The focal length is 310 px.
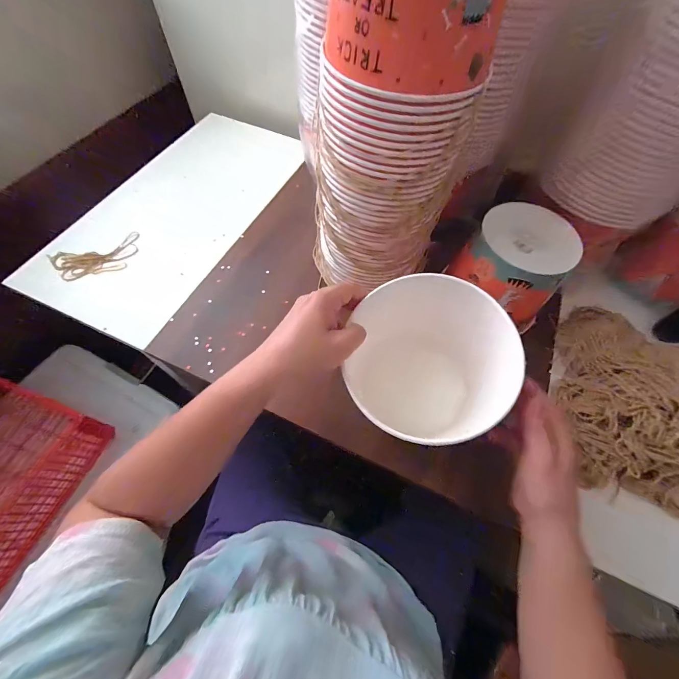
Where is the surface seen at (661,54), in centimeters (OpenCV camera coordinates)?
(37.9, -33.5, 37.0)

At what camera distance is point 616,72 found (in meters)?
0.401

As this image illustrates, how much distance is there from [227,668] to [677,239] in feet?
2.282

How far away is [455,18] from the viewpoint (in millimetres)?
232

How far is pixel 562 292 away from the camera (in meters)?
0.539

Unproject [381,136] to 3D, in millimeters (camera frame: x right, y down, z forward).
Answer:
(40, -194, 299)

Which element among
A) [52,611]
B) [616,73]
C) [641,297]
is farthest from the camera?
[641,297]

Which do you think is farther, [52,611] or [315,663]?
[315,663]

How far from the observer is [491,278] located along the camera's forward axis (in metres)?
0.420

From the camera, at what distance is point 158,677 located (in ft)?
0.649

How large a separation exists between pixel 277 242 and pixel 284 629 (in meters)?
0.519

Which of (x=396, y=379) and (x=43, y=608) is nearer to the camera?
(x=43, y=608)

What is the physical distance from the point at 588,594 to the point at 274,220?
64.3cm

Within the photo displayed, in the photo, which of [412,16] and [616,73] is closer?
[412,16]

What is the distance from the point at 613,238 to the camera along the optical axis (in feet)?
1.546

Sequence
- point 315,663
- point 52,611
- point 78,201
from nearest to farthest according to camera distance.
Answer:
point 52,611 → point 315,663 → point 78,201

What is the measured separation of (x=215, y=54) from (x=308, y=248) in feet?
2.381

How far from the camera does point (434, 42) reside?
0.790 ft

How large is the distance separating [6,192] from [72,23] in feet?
1.337

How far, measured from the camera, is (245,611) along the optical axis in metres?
0.245

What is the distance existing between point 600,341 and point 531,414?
277mm

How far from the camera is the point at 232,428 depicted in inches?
11.27

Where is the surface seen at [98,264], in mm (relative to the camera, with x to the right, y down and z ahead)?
(-409, -127, 532)
